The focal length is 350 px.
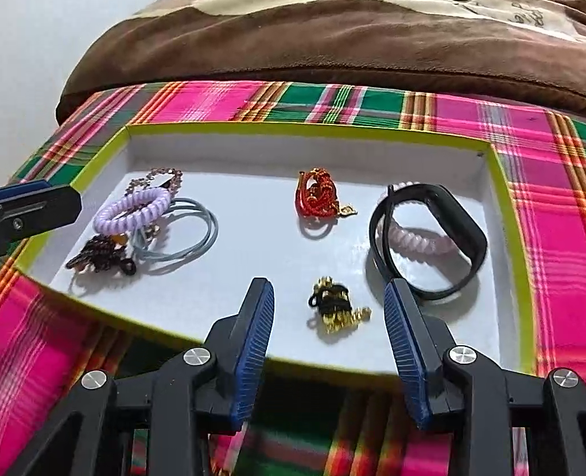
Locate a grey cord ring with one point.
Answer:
[191,240]

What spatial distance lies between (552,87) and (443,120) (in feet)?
1.32

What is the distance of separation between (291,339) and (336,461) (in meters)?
0.06

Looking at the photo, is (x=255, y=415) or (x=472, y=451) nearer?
(x=472, y=451)

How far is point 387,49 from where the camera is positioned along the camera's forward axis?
0.55 metres

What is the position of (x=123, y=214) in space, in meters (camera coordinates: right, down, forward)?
(-0.113, -0.013, 0.217)

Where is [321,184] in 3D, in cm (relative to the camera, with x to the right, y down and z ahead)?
(1.7, -3.1, 20.6)

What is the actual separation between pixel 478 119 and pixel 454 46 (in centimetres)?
38.5

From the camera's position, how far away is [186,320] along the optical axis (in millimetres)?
179

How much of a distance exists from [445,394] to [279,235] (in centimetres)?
14.8

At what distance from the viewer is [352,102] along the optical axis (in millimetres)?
297

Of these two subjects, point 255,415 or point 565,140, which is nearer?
point 255,415

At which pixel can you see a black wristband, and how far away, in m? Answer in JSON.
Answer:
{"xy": [456, 221], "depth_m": 0.166}

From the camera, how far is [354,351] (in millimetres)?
158

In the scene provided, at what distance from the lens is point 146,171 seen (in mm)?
269

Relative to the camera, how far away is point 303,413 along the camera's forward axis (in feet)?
0.47

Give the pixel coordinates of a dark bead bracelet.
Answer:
(97, 255)

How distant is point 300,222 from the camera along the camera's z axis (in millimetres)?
212

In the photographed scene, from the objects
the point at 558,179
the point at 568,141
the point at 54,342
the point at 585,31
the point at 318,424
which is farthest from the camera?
the point at 585,31

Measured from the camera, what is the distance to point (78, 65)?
2.333ft

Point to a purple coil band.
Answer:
(134,209)
